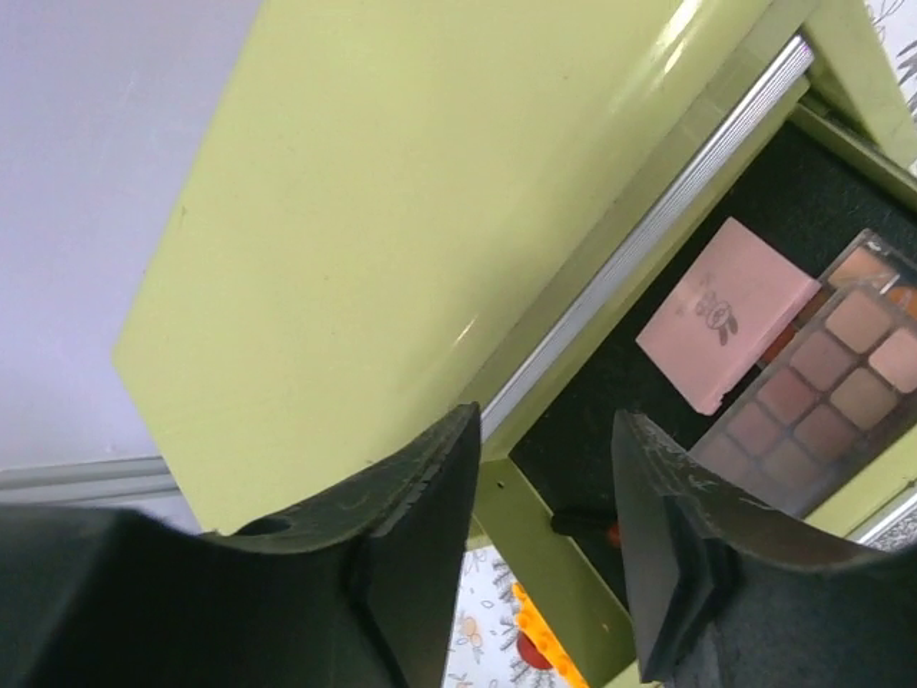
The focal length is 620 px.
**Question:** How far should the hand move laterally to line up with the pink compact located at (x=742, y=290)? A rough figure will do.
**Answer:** Right: 0.08m.

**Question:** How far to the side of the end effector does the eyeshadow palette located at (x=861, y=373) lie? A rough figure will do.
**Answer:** Right: 0.12m.

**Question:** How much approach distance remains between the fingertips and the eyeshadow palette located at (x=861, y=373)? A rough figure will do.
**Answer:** About 0.06m.

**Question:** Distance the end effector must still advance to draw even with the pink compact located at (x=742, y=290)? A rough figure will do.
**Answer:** About 0.11m.

